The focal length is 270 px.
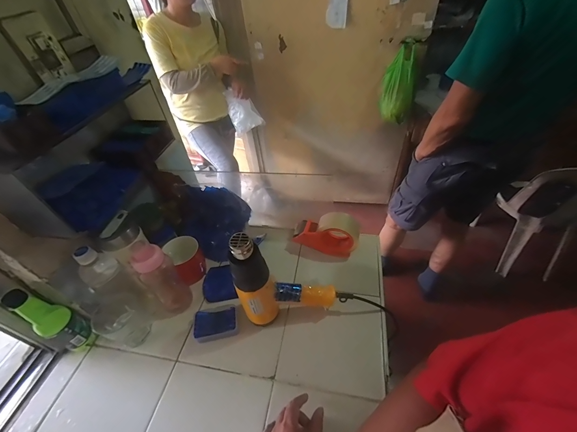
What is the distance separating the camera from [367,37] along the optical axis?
4.362ft

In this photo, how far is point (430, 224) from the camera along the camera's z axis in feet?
6.35

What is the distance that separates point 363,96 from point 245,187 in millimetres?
1030

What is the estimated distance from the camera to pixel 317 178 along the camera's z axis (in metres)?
2.06

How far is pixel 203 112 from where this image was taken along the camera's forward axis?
4.809 feet

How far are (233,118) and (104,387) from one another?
4.189 feet

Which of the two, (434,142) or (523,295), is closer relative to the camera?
(434,142)

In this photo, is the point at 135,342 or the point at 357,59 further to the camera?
the point at 357,59

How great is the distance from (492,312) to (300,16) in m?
1.91

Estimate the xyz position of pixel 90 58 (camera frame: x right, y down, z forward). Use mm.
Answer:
(-385, -308, 521)

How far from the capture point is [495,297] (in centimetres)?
154.0

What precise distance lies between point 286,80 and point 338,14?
0.43m

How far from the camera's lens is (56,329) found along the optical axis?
0.51 meters

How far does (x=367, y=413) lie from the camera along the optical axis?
46.2cm

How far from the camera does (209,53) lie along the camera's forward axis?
1.37 m

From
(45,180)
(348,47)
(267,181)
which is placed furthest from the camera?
(267,181)

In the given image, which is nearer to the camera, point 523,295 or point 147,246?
point 147,246

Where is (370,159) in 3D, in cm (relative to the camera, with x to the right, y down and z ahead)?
(56.7, -39.2, 185.7)

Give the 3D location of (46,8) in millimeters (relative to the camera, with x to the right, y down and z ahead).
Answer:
(-403, -347, 446)

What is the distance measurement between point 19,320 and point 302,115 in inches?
63.22

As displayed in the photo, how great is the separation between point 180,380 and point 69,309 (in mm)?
270

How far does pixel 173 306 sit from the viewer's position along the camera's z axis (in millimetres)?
617

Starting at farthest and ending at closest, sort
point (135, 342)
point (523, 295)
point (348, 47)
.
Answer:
point (523, 295) → point (348, 47) → point (135, 342)
